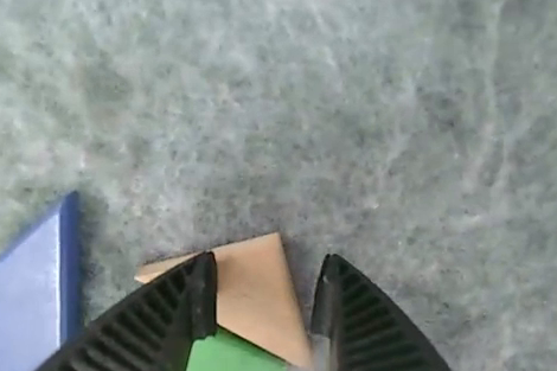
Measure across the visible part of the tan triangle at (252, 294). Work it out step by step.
True size ≈ 2.7 cm
Opposite edges: (238, 241), (268, 350)
Size in the image = √((268 − 238)² + (350 − 241)²) = 113 px
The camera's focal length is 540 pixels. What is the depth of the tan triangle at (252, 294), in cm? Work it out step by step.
Depth = focal length × true size ÷ size in the image = 540 × 2.7 ÷ 113 = 12.9 cm
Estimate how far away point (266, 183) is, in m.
0.12
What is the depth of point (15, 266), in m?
0.12
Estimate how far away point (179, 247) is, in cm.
12.9
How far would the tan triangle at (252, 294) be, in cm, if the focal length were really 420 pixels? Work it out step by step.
Depth = focal length × true size ÷ size in the image = 420 × 2.7 ÷ 113 = 10.0 cm
